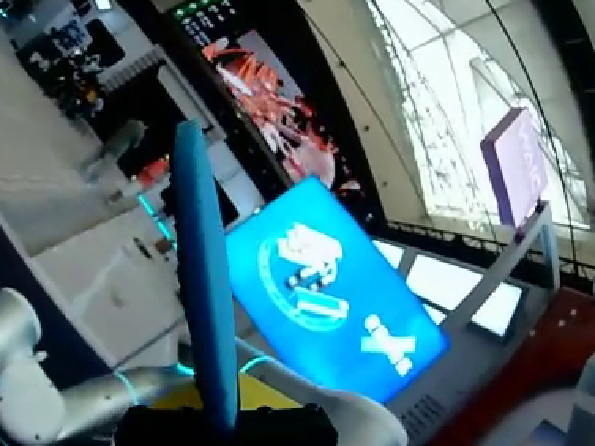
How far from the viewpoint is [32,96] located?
160.47 inches

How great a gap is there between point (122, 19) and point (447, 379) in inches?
337.84

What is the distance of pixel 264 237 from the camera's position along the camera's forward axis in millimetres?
1520

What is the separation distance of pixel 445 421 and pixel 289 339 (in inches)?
66.82

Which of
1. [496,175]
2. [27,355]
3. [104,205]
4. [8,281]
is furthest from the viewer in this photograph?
[104,205]

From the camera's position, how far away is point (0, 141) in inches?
93.34

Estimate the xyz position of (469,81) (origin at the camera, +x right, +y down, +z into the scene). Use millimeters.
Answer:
(3010, -2377, 4760)

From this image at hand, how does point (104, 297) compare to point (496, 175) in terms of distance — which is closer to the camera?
point (496, 175)

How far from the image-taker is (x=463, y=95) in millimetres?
4992

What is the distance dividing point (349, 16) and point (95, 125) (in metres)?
6.051

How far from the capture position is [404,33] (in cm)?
543.8

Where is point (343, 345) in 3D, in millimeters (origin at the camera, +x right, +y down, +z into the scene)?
(210, 517, 1356)

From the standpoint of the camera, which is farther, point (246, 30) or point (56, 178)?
point (246, 30)

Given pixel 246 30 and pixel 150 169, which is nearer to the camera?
pixel 150 169

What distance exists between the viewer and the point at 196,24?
6.325 m

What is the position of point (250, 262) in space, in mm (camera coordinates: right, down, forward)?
(-211, 177, 1483)

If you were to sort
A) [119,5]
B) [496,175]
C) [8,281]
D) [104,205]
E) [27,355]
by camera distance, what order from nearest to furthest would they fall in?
[27,355] → [8,281] → [496,175] → [104,205] → [119,5]

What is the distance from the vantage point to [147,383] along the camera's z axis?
1.558ft

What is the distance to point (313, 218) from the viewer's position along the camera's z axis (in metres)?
1.544

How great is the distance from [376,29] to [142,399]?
24.063 ft

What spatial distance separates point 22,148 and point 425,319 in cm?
420.2

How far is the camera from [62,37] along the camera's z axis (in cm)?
483.1

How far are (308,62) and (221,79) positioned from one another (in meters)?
1.969
